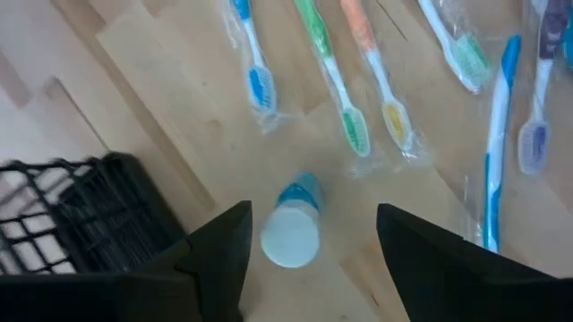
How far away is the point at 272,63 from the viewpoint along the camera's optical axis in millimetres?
199

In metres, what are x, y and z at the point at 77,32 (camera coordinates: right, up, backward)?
(-0.161, 0.100, -0.218)

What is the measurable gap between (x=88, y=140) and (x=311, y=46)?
0.182 metres

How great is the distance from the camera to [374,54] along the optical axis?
7.36 inches

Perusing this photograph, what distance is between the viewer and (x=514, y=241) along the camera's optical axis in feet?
0.585

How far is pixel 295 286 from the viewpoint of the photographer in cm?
20.6

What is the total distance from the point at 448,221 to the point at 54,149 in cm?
29.4

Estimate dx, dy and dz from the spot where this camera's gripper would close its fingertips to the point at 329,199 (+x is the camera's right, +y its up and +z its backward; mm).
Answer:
(18, -6, -90)

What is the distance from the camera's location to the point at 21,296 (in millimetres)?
35

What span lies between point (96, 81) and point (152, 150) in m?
0.069

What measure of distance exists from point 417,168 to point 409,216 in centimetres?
10.9

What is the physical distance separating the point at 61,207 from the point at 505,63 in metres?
0.314

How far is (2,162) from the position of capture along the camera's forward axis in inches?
8.96

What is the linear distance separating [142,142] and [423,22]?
20.9 cm

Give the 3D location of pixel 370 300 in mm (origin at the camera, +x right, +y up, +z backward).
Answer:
(56, -94, -199)

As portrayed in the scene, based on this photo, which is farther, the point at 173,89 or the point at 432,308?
the point at 173,89

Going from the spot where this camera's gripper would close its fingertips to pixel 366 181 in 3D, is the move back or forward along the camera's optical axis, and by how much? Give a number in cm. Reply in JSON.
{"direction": "forward", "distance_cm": 8.6}

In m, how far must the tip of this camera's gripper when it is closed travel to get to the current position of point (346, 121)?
0.099

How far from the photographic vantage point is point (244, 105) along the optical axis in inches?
8.01

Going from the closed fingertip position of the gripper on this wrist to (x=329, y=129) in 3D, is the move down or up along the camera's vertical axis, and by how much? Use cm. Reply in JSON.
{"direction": "up", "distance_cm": 4.2}

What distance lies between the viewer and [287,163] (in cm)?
20.2

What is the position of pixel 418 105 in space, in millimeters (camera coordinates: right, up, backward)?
(83, 38, -185)

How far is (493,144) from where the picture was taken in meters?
0.175

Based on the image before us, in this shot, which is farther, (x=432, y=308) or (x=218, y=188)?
(x=218, y=188)
